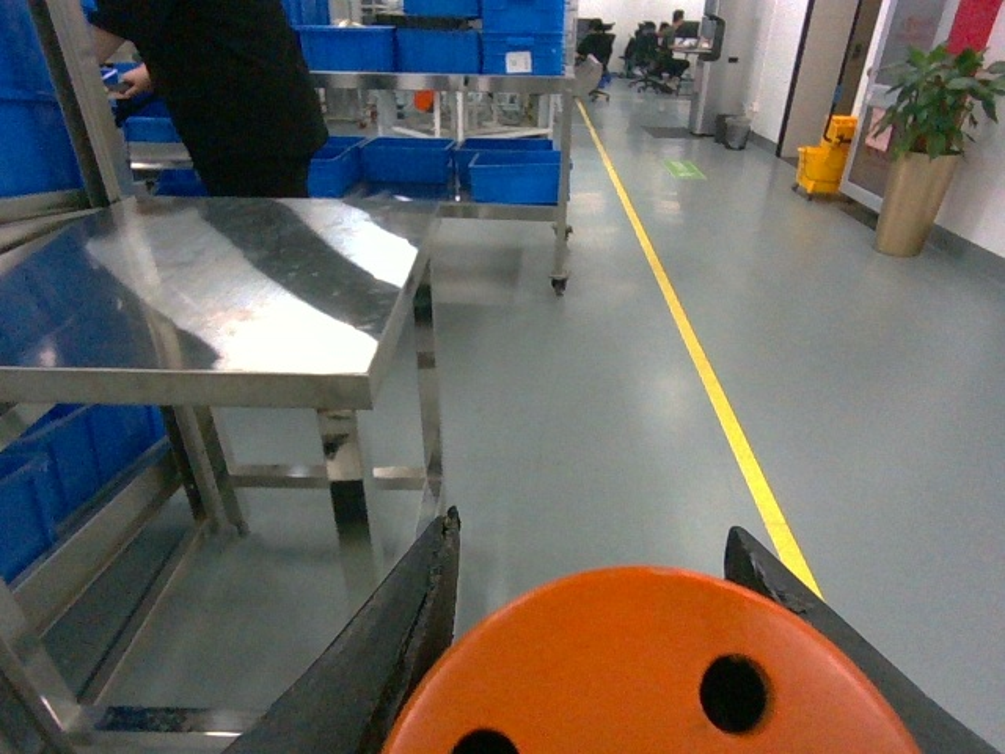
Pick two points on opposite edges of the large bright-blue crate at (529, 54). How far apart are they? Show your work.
Real size ≈ 31.4 cm
Edge pixels: (484, 54), (562, 54)
Size in pixels = 562 - 484 = 78 px
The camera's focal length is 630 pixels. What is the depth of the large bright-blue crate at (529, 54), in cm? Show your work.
Distance = focal length * real size / size in pixels = 630 * 31.4 / 78 = 253.6 cm
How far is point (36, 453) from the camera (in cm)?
102.8
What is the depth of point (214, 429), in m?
1.33
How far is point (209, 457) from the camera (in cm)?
135.8
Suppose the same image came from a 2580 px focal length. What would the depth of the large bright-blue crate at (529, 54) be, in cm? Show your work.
Distance = focal length * real size / size in pixels = 2580 * 31.4 / 78 = 1038.6 cm
